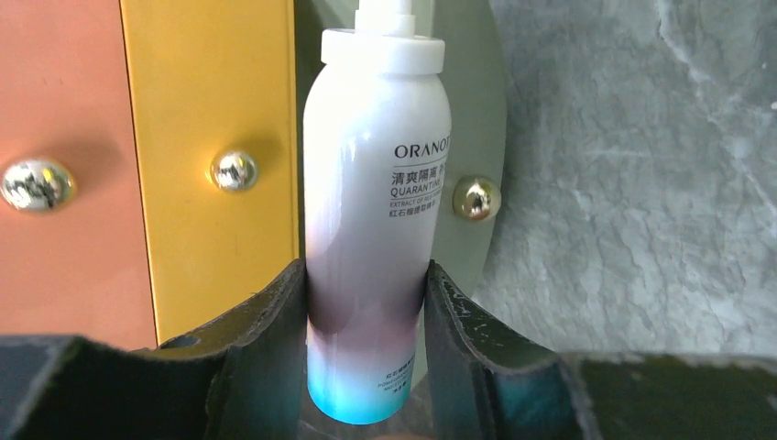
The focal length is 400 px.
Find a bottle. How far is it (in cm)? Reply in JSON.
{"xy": [376, 119], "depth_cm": 10.3}
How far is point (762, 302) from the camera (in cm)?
16.5
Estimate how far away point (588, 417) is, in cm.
3.7
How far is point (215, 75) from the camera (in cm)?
18.5
